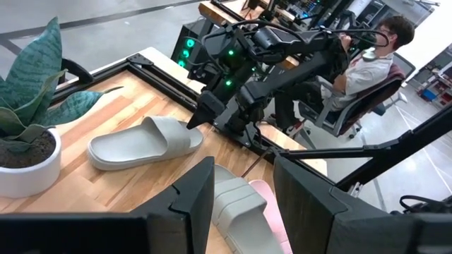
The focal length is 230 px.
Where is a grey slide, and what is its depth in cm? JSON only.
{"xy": [159, 140], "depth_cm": 51.5}
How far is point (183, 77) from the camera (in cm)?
76.8
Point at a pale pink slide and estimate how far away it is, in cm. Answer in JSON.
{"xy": [272, 214], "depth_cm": 52.6}
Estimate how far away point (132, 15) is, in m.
2.872
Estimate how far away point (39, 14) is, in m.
2.087
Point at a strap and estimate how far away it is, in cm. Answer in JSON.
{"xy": [174, 133], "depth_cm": 50.2}
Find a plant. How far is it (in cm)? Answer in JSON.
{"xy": [29, 85], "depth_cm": 30.6}
